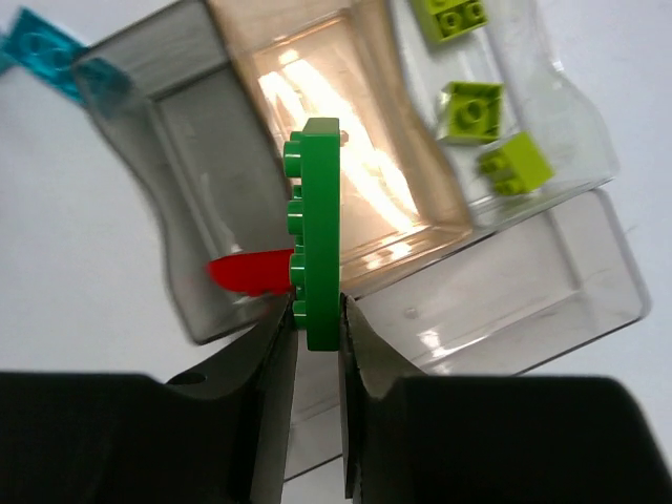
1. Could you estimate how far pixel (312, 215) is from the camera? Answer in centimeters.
Roughly 10.5 cm from the viewpoint.
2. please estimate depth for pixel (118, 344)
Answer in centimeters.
Roughly 28.4 cm from the viewpoint.
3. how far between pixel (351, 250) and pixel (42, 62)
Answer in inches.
Around 8.7 in.
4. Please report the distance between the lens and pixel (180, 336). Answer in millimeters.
Somewhere near 283 mm.
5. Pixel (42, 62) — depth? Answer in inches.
9.7 in.
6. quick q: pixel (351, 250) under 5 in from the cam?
nope
